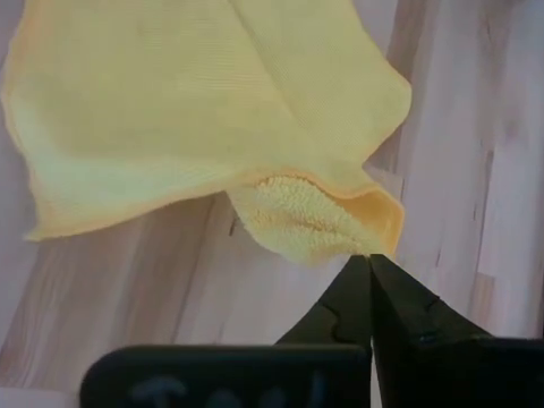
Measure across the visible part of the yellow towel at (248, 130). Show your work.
Actual size ≈ 23.2 cm
Opposite edges: (9, 130), (393, 130)
Size in the image = 393 - 9 = 384 px
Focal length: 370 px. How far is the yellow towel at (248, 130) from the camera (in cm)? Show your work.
Distance from the camera = focal length × actual size / size in the image = 370 × 23.2 / 384 = 22.4 cm
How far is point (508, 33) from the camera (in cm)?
36.4
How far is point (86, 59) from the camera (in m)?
0.203
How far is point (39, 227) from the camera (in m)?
0.188
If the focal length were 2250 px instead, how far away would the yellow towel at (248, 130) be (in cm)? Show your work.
Distance from the camera = focal length × actual size / size in the image = 2250 × 23.2 / 384 = 135.9 cm
